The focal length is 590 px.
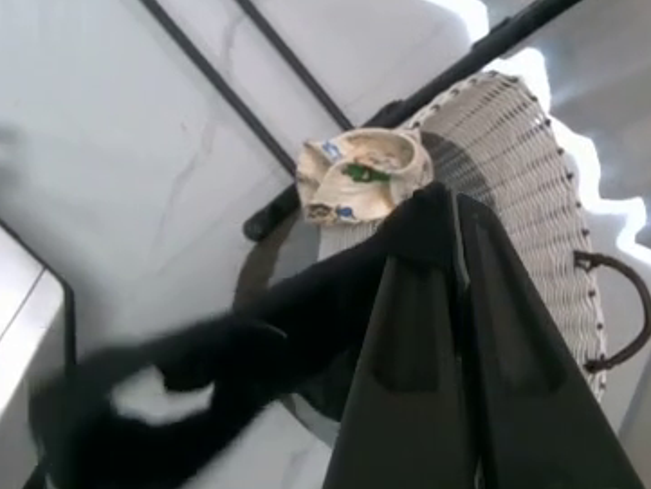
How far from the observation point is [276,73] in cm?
105.4

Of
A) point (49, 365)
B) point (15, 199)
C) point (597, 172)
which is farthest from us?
point (597, 172)

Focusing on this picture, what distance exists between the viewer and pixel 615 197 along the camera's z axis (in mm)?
1360

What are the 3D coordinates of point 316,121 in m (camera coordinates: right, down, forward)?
(-0.015, -0.227, 1.073)

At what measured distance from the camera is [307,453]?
969 mm

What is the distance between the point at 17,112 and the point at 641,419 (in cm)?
135.2

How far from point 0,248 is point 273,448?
0.52 meters

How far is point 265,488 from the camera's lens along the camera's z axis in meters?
0.94

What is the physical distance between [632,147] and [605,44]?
0.25 metres

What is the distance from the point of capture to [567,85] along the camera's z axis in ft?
4.11

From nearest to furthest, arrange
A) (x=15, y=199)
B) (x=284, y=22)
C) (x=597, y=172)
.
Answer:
(x=15, y=199), (x=284, y=22), (x=597, y=172)

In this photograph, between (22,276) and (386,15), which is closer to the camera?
(22,276)

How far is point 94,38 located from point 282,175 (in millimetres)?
358

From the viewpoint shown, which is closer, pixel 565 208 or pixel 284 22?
pixel 565 208

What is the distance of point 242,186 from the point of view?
1.00 meters

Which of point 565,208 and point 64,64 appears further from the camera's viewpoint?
point 64,64

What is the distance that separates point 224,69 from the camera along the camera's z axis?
1.02 m

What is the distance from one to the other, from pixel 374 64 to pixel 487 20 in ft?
1.02

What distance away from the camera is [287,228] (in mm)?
863

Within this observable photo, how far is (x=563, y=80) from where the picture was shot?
124.8cm

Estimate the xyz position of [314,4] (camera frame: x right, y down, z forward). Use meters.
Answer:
(-0.020, -0.459, 1.104)

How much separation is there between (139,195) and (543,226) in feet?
1.98

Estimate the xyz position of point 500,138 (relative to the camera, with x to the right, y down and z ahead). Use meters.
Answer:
(0.235, -0.144, 0.758)
